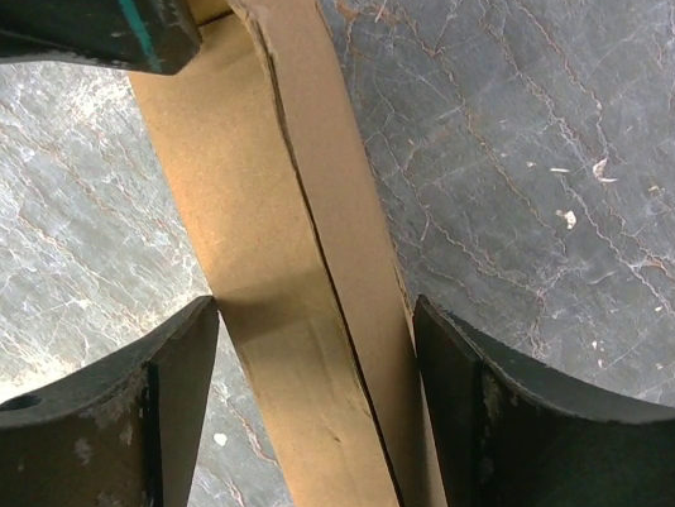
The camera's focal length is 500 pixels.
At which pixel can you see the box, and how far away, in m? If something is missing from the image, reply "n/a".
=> [286, 259], 0.128m
